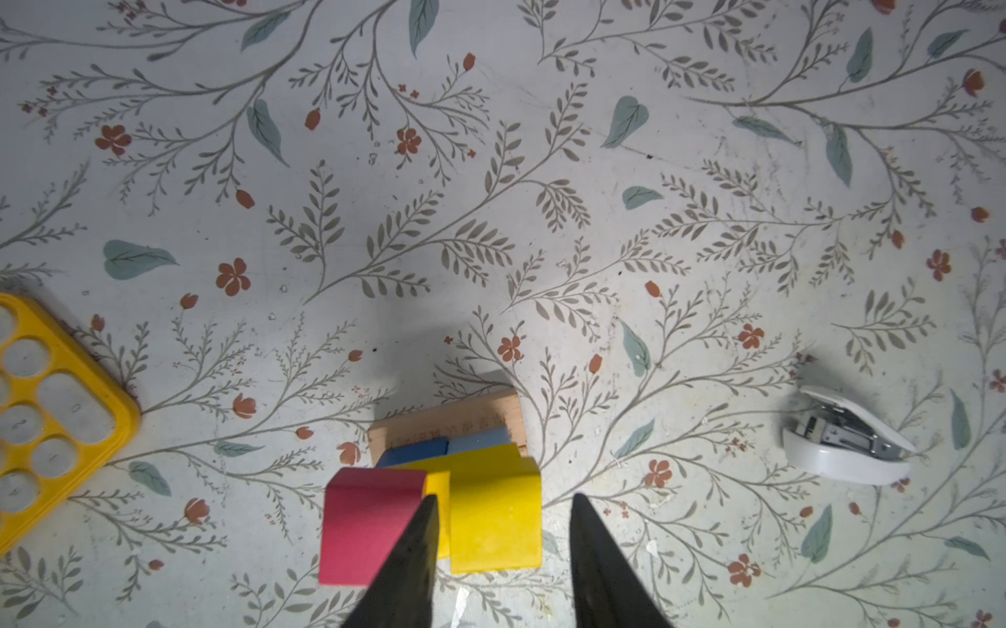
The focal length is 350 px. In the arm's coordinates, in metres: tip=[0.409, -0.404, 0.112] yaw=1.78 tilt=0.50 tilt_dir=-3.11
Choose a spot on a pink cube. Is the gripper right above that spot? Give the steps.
Pink cube: at (364, 522)
Where the gripper would land: (494, 484)
Offset right in the image ≈ -0.041 m
Offset up in the image ≈ -0.009 m
Image right, in the arm's axes = (cos(yaw), sin(yaw)) = (cos(1.78), sin(1.78)) = (-0.208, 0.978)
Image up, in the arm's axes = (-sin(yaw), cos(yaw)) = (-0.978, -0.208)
Move = offset right × image right + offset up × image up = -0.041 × (-0.208, 0.978) + (-0.009) × (-0.978, -0.208) = (0.017, -0.038) m
New position = tip + move = (0.409, -0.404) + (0.017, -0.038) = (0.426, -0.442) m
Distance to move = √(0.017² + (-0.038)²) = 0.042 m
Lined up (within 0.02 m)? 0.042 ≥ 0.02, so no
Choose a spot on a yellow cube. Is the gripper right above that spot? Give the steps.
Yellow cube: at (496, 517)
Where the gripper would land: (494, 484)
Offset right in the image ≈ 0.001 m
Offset up in the image ≈ -0.009 m
Image right, in the arm's axes = (cos(yaw), sin(yaw)) = (cos(1.78), sin(1.78)) = (-0.208, 0.978)
Image up, in the arm's axes = (-sin(yaw), cos(yaw)) = (-0.978, -0.208)
Move = offset right × image right + offset up × image up = 0.001 × (-0.208, 0.978) + (-0.009) × (-0.978, -0.208) = (0.009, 0.003) m
New position = tip + move = (0.409, -0.404) + (0.009, 0.003) = (0.418, -0.401) m
Distance to move = √(0.009² + 0.003²) = 0.009 m
Lined up (within 0.02 m)? 0.009 < 0.02, so yes
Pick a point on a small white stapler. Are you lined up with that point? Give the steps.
Small white stapler: at (843, 447)
Where the gripper would land: (494, 484)
Offset right in the image ≈ 0.190 m
Offset up in the image ≈ -0.013 m (measured parallel to the ground, though from here the point appears above the landing spot)
Image right, in the arm's axes = (cos(yaw), sin(yaw)) = (cos(1.78), sin(1.78)) = (-0.208, 0.978)
Image up, in the arm's axes = (-sin(yaw), cos(yaw)) = (-0.978, -0.208)
Move = offset right × image right + offset up × image up = 0.190 × (-0.208, 0.978) + (-0.013) × (-0.978, -0.208) = (-0.027, 0.189) m
New position = tip + move = (0.409, -0.404) + (-0.027, 0.189) = (0.382, -0.215) m
Distance to move = √((-0.027)² + 0.189²) = 0.191 m
Lined up (within 0.02 m)? 0.191 ≥ 0.02, so no
